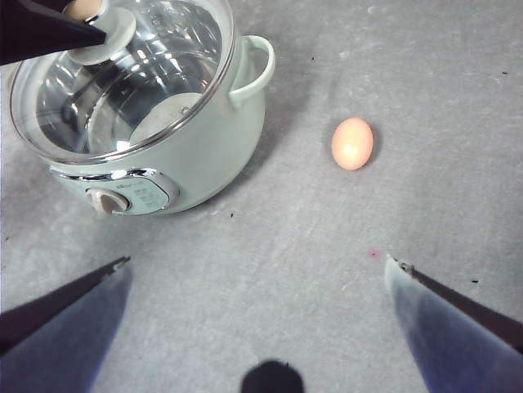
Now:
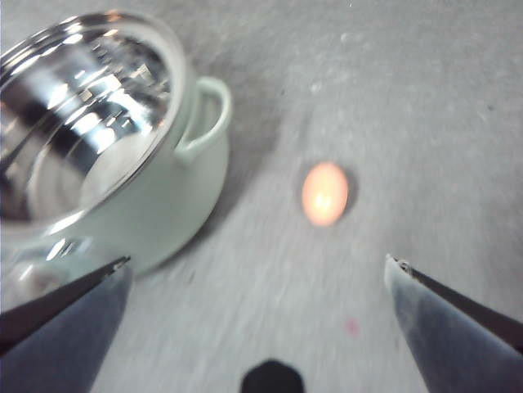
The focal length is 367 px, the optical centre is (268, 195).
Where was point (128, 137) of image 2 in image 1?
[177, 93]
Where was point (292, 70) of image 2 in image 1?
[322, 38]
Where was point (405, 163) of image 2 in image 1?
[425, 119]
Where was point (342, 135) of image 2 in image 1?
[368, 95]
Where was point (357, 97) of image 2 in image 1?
[383, 63]
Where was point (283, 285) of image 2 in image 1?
[312, 221]
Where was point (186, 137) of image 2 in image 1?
[236, 83]
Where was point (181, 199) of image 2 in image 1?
[229, 140]
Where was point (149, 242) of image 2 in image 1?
[200, 176]
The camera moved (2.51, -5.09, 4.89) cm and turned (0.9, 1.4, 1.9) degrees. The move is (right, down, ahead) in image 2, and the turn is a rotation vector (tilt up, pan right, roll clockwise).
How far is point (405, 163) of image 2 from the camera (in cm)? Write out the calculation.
In image 1: (425, 119)
Lens distortion: small
Corrected for the turn = (425, 119) rotated by (-0.9, -1.4, -1.9) degrees = (412, 121)
Disparity in y = 121 - 163 = -42 px
Pixels from centre = 121 - 195 = -74 px
Depth = (focal length · move down - pixels from centre · move ahead) / disparity = (367 · (-5.09) - (-74) · 4.89) / (-42) = (-1868.03 - (-361.86)) / (-42) = -1506.17 / (-42) = 35.9 cm
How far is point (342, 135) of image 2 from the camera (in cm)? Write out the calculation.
In image 1: (368, 95)
Lens distortion: small
Corrected for the turn = (368, 95) rotated by (-0.9, -1.4, -1.9) degrees = (355, 99)
Disparity in y = 99 - 135 = -36 px
Pixels from centre = 99 - 195 = -96 px
Depth = (focal length · move down - pixels from centre · move ahead) / disparity = (367 · (-5.09) - (-96) · 4.89) / (-36) = (-1868.03 - (-469.44)) / (-36) = -1398.59 / (-36) = 38.8 cm
